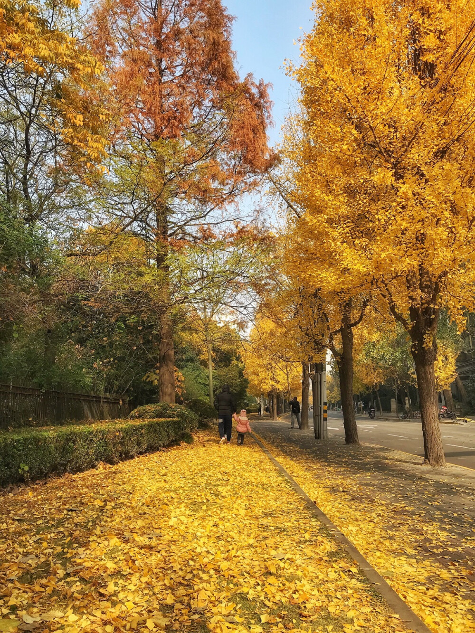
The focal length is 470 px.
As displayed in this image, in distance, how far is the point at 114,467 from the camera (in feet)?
30.3

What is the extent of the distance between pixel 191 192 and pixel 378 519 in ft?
31.6

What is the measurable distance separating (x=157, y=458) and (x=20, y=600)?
780cm

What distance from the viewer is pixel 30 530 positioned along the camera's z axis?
195 inches

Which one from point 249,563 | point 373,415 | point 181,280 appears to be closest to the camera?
point 249,563

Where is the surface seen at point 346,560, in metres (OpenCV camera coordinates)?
(1.03, 2.31, 4.45)

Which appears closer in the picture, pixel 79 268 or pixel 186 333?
pixel 79 268

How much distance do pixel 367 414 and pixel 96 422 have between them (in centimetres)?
6151

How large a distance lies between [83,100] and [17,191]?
16.0 ft

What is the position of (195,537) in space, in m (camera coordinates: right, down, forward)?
(-0.44, 2.36, 5.01)

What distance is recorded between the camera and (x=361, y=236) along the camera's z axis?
10305 mm

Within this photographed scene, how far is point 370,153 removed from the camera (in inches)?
416

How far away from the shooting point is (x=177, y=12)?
14.4 m

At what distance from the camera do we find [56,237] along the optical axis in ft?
36.6

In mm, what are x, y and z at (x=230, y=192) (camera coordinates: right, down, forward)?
(-205, -3696, 13953)

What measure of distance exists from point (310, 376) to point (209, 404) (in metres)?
5.26

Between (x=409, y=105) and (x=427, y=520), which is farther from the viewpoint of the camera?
(x=409, y=105)

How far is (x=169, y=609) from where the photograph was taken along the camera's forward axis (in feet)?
11.2

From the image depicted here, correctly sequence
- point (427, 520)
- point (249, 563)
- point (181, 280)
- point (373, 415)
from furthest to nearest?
1. point (373, 415)
2. point (181, 280)
3. point (427, 520)
4. point (249, 563)

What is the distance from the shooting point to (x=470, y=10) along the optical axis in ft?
30.5

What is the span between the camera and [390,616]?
10.9 feet

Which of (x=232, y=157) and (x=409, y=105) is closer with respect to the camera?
(x=409, y=105)

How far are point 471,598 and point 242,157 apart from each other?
475 inches
